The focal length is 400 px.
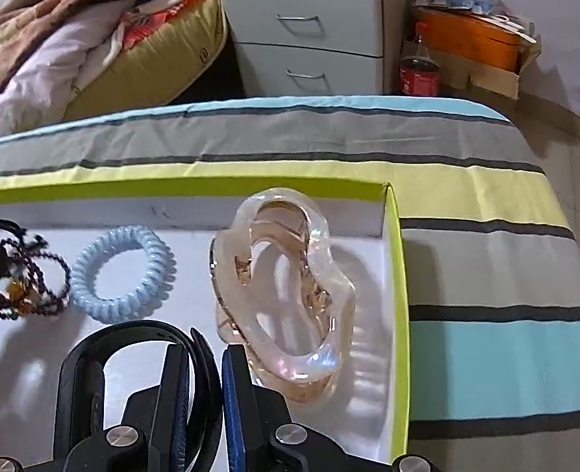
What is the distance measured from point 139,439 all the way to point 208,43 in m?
0.97

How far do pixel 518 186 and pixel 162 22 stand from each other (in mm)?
838

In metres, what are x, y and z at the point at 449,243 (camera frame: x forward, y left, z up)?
(0.193, -0.082, -0.003)

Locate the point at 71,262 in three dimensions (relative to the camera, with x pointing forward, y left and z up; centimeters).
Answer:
(19.5, 11.9, -1.4)

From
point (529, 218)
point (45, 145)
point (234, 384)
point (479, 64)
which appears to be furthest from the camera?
point (479, 64)

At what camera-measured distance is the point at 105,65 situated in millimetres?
683

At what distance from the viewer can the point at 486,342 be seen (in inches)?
6.19

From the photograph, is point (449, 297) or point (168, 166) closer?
point (449, 297)

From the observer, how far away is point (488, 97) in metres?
0.92

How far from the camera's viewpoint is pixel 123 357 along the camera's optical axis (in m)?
0.16

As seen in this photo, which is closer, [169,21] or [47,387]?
[47,387]

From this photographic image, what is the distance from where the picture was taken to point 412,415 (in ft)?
0.46

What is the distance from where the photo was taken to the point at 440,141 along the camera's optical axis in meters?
0.24

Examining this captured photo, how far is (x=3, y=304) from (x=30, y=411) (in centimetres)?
5.2

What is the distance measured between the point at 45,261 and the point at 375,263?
0.585 ft

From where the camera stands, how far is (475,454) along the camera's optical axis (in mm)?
127

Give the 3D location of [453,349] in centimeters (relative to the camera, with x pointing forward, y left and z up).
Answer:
(15.7, -7.2, -4.6)

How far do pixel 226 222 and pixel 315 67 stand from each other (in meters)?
0.81

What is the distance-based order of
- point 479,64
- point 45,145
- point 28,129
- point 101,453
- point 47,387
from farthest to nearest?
point 479,64 > point 28,129 > point 45,145 > point 47,387 > point 101,453

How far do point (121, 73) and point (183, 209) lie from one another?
667mm

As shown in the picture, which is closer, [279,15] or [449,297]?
[449,297]

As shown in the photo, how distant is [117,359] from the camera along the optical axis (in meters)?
0.16

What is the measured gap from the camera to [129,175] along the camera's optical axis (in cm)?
24.6
